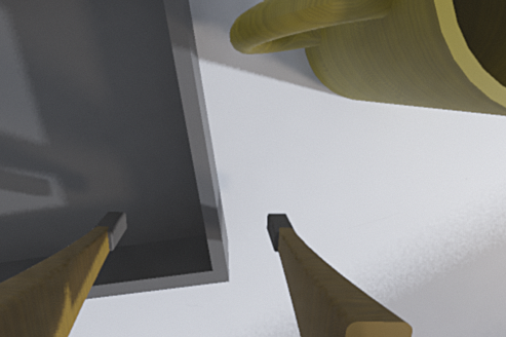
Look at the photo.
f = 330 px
Input: Is the closest approach of the TCP's axis to pixel (221, 134) within 2 centimetres?
Output: no
Input: How much reach is still needed along the approach axis to get level with pixel (221, 134) in centimetres?
Output: approximately 2.5 centimetres
Input: With depth held fixed, what translation aligns the gripper with the tray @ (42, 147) in centimetres?
Output: left 8.3 centimetres / up 3.2 centimetres
Input: Give the lateral move that would center the gripper on pixel (60, 32). Report lengths in centimetres.
Output: left 6.6 centimetres
Input: how to center the jaws on pixel (332, 110)? left or right, up or down, how much
Report lengths in centimetres.
Output: right 6.8 centimetres / up 5.1 centimetres
Input: gripper cam: up or down to line up with pixel (60, 32)?
Output: up
Input: How much more must the gripper move forward for its fingers to be level with the tray in centimetres?
Output: approximately 2.3 centimetres
